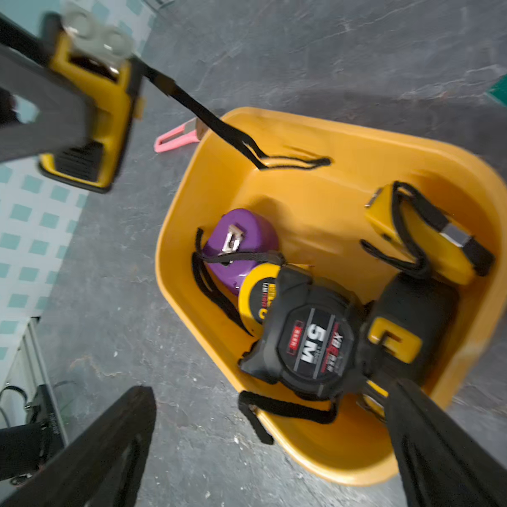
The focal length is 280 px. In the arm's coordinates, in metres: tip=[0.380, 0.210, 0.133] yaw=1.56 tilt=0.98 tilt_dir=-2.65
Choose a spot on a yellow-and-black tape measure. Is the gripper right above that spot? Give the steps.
Yellow-and-black tape measure: at (89, 145)
Where the gripper would land: (348, 390)
Offset right in the image ≈ -0.060 m
Offset up in the image ≈ 0.093 m
Image right, in the arm's axes = (cos(yaw), sin(yaw)) = (cos(1.56), sin(1.56)) = (0.011, 1.000)
Image up, in the arm's axes = (-sin(yaw), cos(yaw)) = (-1.000, 0.011)
Move = offset right * image right + offset up * image up = -0.060 * (0.011, 1.000) + 0.093 * (-1.000, 0.011) = (-0.094, -0.059) m
Goal = tip + move = (0.380, 0.210) + (-0.094, -0.059) = (0.286, 0.151) m
Length of the move = sqrt((-0.094)^2 + (-0.059)^2) = 0.111 m
Lined up (within 0.02 m)? 0.111 >= 0.02, so no
